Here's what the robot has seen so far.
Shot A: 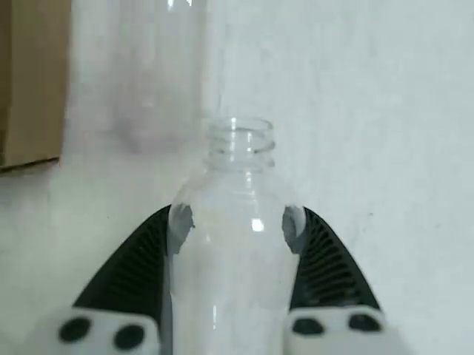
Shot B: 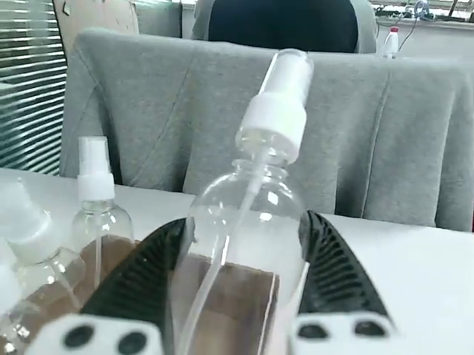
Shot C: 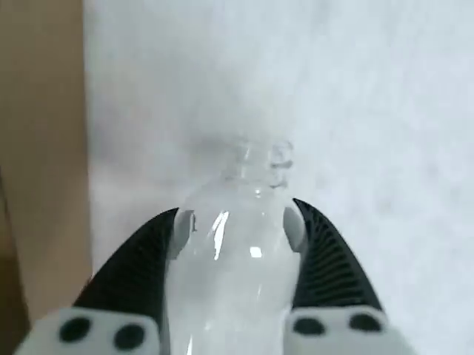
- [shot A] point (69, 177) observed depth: 6.9 inches
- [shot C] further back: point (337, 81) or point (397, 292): point (397, 292)
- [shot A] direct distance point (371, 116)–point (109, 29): 5.7 inches
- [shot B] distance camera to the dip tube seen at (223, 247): 4.3 inches
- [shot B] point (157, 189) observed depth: 20.5 inches
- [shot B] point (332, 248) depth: 4.2 inches
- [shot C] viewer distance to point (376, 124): 5.0 inches
